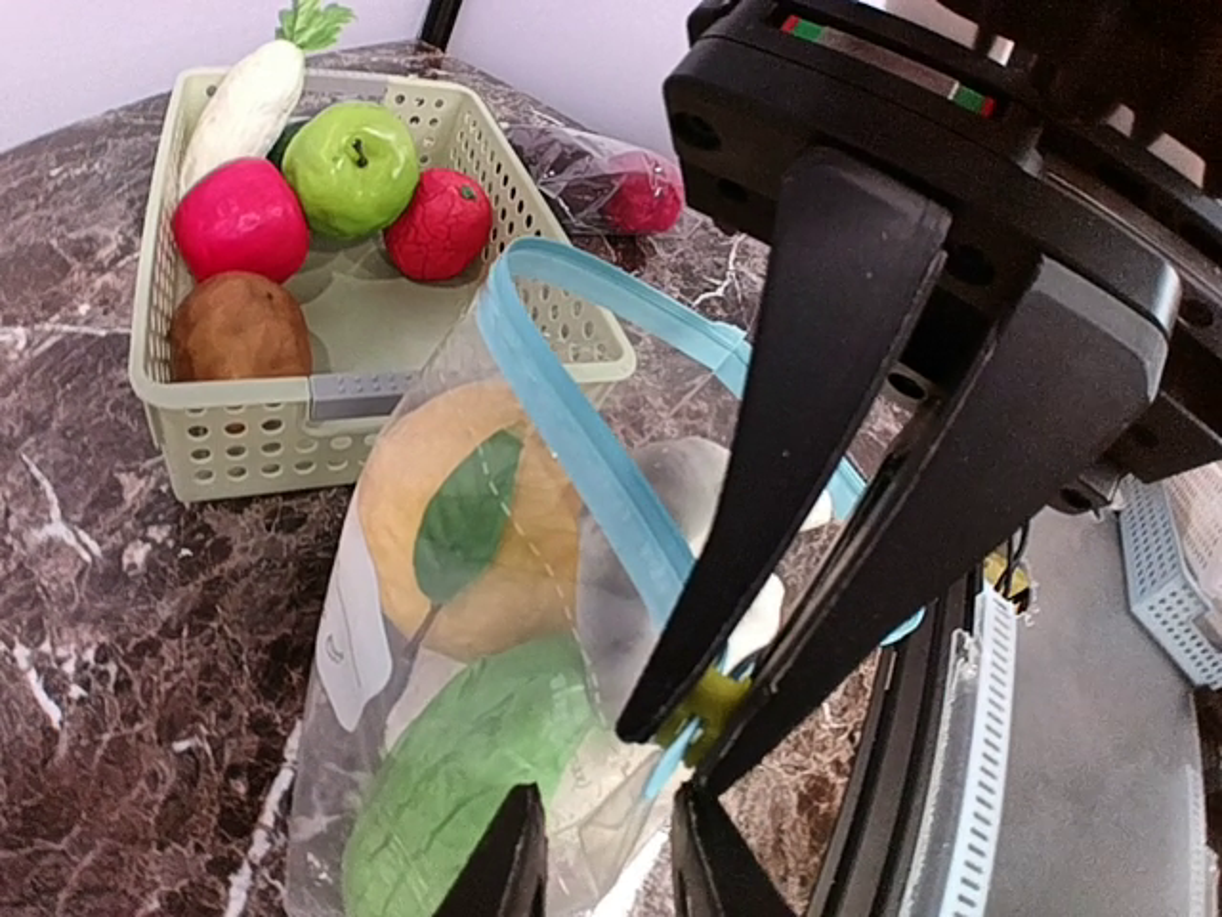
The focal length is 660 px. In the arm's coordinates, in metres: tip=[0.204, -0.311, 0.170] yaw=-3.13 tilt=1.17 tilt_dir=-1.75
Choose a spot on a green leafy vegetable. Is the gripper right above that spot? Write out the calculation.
Green leafy vegetable: at (464, 520)
Where the gripper would land: (435, 872)
Error right in the image ≈ -0.026 m, ignoring height (the point only appears right of the landing spot because of the viewpoint)
Error up in the image ≈ 0.057 m
Image right, in the arm's axes = (cos(yaw), sin(yaw)) = (cos(-3.13), sin(-3.13)) = (-1.000, -0.012)
Image up, in the arm's axes = (-sin(yaw), cos(yaw)) = (0.012, -1.000)
Move = error right × image right + error up × image up = -0.026 × (-1.000, -0.012) + 0.057 × (0.012, -1.000) = (0.027, -0.057) m
Goal = tip + move = (0.204, -0.311) + (0.027, -0.057) = (0.231, -0.368) m
Distance to move = √(0.027² + (-0.057)²) = 0.063 m
Lined up (within 0.02 m)? 0.063 ≥ 0.02, so no
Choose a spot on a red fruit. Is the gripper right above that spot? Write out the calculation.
Red fruit: at (443, 230)
Where the gripper would land: (435, 872)
Error right in the image ≈ -0.051 m
Error up in the image ≈ 0.313 m
Image right, in the arm's axes = (cos(yaw), sin(yaw)) = (cos(-3.13), sin(-3.13)) = (-1.000, -0.012)
Image up, in the arm's axes = (-sin(yaw), cos(yaw)) = (0.012, -1.000)
Move = error right × image right + error up × image up = -0.051 × (-1.000, -0.012) + 0.313 × (0.012, -1.000) = (0.055, -0.312) m
Goal = tip + move = (0.204, -0.311) + (0.055, -0.312) = (0.259, -0.623) m
Distance to move = √(0.055² + (-0.312)²) = 0.317 m
Lined up (within 0.02 m)? 0.317 ≥ 0.02, so no
